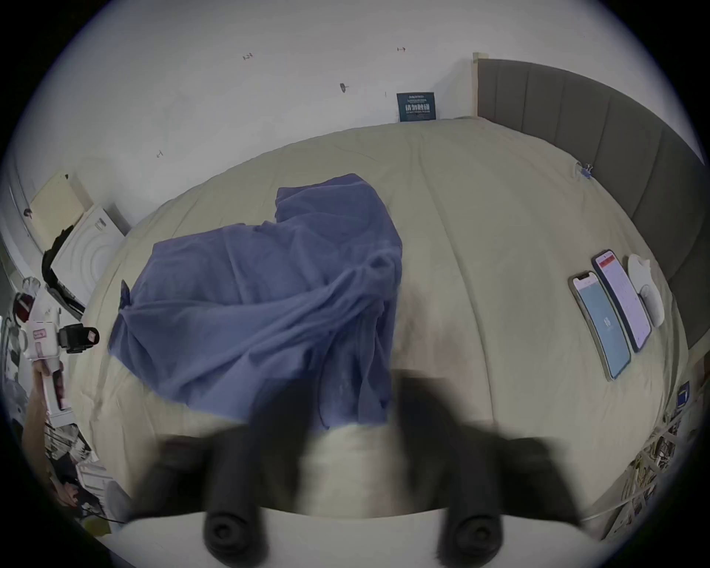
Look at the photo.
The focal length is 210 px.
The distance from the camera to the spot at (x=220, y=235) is 13 in.
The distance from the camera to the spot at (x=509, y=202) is 10 in.
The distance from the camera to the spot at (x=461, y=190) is 11 in.
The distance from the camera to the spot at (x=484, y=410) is 5 in.
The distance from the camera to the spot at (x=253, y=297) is 10 in.
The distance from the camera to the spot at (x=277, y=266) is 10 in.
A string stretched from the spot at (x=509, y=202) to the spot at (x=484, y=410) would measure 12 in.
